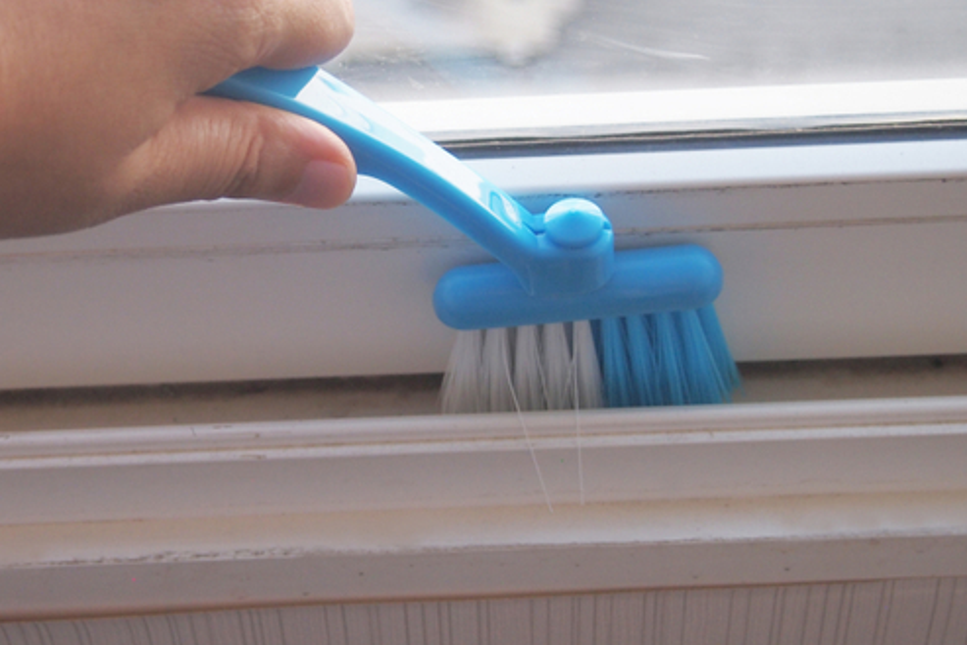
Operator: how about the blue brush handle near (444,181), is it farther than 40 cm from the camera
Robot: no
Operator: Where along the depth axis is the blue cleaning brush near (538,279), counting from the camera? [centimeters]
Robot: Estimated at 32.3 cm.
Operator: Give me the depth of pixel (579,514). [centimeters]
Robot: It's 34.3 cm away.
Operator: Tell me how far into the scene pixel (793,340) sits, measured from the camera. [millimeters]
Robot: Pixel (793,340) sits about 359 mm away.
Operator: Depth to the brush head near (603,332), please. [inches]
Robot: It's roughly 13.8 in from the lens.
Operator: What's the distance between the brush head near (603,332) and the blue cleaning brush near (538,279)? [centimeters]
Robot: It comes to 3.6 cm.
